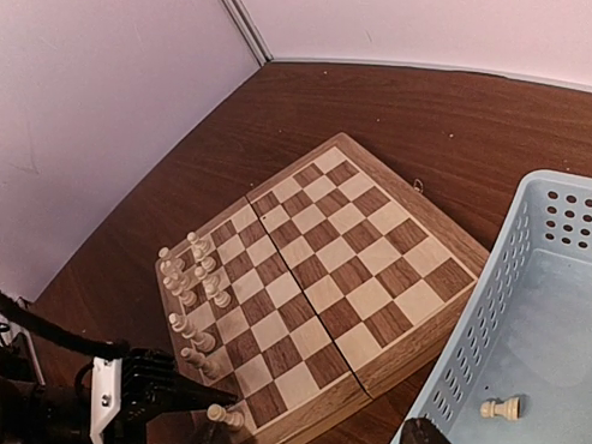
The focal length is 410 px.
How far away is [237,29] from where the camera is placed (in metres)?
0.820

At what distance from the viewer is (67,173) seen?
26.25 inches

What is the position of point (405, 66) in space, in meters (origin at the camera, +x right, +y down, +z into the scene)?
(0.169, -0.242, 0.588)

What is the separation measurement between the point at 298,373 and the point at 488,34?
1.577ft

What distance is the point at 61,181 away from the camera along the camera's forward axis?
66.4 centimetres

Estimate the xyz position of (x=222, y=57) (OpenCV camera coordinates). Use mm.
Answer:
(-158, -353, 816)

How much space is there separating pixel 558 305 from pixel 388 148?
0.276 metres

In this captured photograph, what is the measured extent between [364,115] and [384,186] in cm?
17.6

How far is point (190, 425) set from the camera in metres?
0.345

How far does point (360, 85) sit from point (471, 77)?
172 mm

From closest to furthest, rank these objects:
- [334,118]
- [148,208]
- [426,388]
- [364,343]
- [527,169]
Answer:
[426,388]
[364,343]
[527,169]
[334,118]
[148,208]

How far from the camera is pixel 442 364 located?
20.8cm

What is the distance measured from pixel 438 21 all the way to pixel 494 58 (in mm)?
95

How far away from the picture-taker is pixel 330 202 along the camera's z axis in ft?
1.384

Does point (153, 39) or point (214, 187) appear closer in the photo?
point (214, 187)

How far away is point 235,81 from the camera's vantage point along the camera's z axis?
0.856 metres

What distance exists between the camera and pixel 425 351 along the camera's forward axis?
27.9cm

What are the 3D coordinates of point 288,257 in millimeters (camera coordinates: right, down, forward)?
(-7, 34, 396)

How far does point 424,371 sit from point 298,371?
0.100 meters

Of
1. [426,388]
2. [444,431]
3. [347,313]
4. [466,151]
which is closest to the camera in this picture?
[426,388]

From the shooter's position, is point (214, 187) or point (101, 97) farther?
point (101, 97)

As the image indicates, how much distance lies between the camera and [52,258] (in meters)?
0.683

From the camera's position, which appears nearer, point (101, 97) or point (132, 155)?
point (101, 97)
